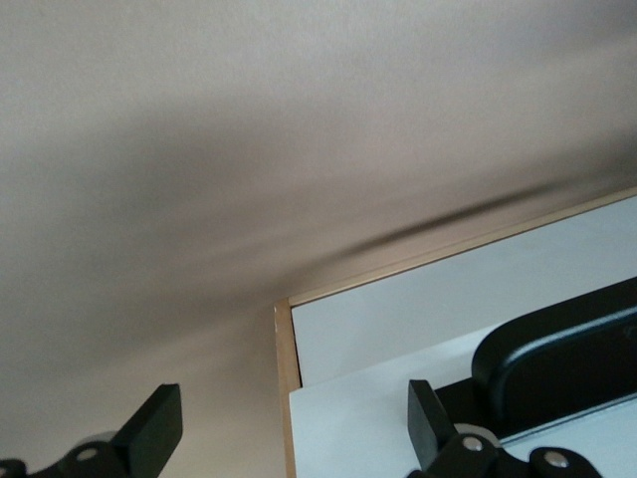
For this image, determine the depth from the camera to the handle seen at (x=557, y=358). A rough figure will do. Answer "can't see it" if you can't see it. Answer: 0.14 metres
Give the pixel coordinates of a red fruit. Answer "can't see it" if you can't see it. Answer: can't see it
